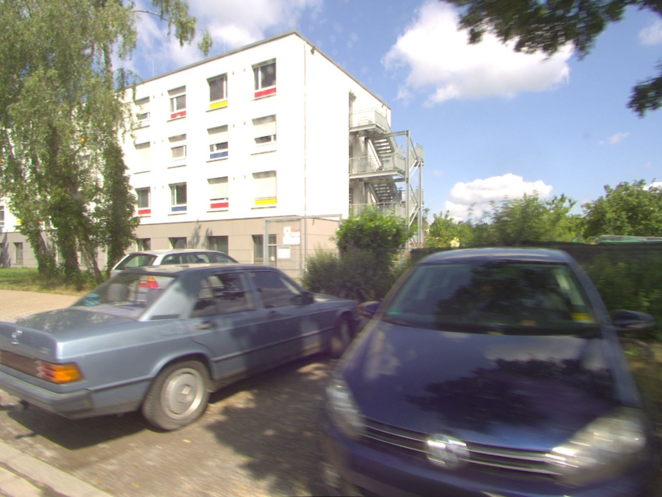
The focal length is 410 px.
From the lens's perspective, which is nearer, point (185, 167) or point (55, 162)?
point (55, 162)

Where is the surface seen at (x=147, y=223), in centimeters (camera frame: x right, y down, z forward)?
(-1195, -157, 2645)

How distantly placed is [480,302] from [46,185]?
1347 centimetres

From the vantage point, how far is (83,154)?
11.6 meters

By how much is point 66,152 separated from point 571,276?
503 inches

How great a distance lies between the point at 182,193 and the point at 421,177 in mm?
15531

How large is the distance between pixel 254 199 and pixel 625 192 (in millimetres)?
18463

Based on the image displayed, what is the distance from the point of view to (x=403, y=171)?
2510 cm

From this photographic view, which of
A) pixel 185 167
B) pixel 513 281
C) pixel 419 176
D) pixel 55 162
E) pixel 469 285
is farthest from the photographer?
pixel 419 176

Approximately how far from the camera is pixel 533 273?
3439 millimetres

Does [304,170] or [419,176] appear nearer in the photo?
[304,170]

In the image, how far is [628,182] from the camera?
20.0 meters

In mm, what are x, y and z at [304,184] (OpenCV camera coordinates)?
(-1381, -3206, 21337)

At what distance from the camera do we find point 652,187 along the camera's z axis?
64.4 feet

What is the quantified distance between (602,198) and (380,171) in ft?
37.8

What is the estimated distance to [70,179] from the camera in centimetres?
1260

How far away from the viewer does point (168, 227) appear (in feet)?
83.7

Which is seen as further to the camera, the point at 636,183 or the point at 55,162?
the point at 636,183

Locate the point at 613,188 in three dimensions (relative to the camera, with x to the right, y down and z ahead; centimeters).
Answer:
(1326, -270, 1919)

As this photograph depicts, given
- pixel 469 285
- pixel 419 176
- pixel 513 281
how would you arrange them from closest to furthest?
pixel 469 285 < pixel 513 281 < pixel 419 176

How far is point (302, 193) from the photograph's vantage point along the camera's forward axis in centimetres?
2118

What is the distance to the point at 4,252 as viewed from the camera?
37363 millimetres

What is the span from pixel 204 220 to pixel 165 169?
15.6ft
